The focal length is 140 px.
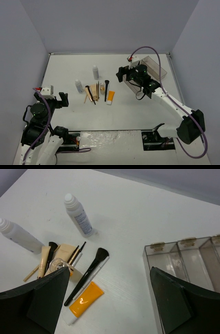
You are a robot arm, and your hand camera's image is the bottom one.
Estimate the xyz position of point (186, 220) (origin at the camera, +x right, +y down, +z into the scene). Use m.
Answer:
(0.242, -0.095, 0.416)

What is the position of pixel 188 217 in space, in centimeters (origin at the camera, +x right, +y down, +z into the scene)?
(24.9, -10.4, 41.9)

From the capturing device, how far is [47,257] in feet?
1.350

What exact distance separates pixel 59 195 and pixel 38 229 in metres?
0.163

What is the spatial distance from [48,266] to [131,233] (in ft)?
0.893

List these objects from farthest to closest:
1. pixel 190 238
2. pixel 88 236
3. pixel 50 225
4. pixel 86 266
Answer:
1. pixel 50 225
2. pixel 88 236
3. pixel 86 266
4. pixel 190 238

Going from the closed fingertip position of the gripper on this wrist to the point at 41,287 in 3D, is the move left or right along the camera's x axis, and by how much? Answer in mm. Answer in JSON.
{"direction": "left", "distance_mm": 45}

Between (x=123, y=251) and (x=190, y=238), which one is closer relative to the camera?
(x=190, y=238)

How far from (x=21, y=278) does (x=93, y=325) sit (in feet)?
0.859

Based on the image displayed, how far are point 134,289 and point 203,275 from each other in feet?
0.588

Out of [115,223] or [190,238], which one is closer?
[190,238]

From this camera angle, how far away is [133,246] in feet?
1.326

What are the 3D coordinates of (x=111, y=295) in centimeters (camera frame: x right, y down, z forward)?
(0.6, 11.8, 35.8)

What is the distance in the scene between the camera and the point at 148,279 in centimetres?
35.5

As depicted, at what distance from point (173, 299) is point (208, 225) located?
1.364ft

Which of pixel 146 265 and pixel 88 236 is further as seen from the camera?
pixel 88 236

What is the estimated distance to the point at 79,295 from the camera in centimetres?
37.0

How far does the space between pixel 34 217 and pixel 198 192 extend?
23.24 inches

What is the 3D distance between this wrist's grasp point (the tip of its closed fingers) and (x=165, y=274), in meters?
0.060

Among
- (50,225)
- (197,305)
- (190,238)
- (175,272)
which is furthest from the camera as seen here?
(50,225)

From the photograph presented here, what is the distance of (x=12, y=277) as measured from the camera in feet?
1.360

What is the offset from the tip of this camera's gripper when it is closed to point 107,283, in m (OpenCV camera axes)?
(-0.005, 0.069, 0.222)

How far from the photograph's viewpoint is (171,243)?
13.02 inches

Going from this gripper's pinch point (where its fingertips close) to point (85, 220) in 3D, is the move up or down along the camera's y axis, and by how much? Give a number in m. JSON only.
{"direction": "up", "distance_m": 0.104}

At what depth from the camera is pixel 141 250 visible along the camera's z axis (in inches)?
15.57

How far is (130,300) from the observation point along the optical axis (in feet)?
1.139

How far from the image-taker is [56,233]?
460 mm
